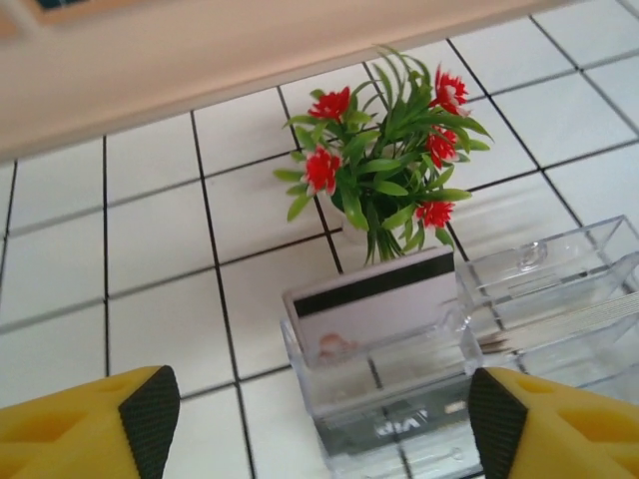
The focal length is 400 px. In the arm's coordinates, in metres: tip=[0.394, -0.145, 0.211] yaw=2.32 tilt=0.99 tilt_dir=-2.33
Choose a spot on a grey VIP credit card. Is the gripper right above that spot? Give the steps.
Grey VIP credit card: pixel (426, 409)
Spot straight below the gripper: (346, 431)
Offset right in the image ≈ 0.045 m
Offset up in the image ≈ 0.012 m
Image right, in the arm's axes = (cos(yaw), sin(yaw)) = (cos(2.32), sin(2.32)) = (-0.681, 0.732)
Image up, in the arm's axes = (-sin(yaw), cos(yaw)) = (-0.732, -0.681)
Move = offset right · image right + offset up · image up = 0.045 · (-0.681, 0.732) + 0.012 · (-0.732, -0.681) = (-0.039, 0.025) m
New position = tip + move = (0.394, -0.145) + (-0.039, 0.025) = (0.355, -0.120) m
Distance to move = √((-0.039)² + 0.025²) = 0.046 m
Lined up (within 0.02 m)? 0.046 ≥ 0.02, so no
